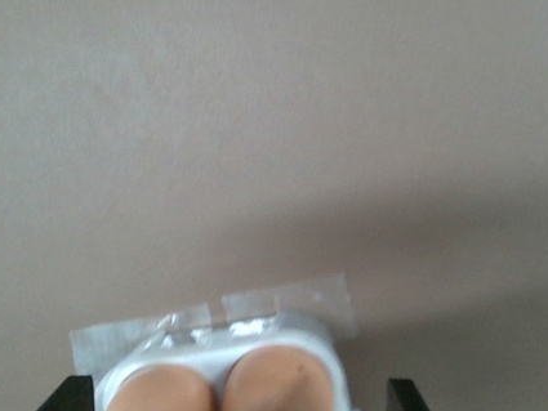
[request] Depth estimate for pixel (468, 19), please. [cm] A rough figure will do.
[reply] 21 centimetres
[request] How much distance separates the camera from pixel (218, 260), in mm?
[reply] 227 millimetres
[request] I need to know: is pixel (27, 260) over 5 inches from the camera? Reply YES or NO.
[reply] YES
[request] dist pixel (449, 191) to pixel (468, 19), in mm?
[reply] 74 millimetres
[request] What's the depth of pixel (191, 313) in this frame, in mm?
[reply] 230 millimetres
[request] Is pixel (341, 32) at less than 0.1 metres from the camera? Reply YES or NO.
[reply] NO
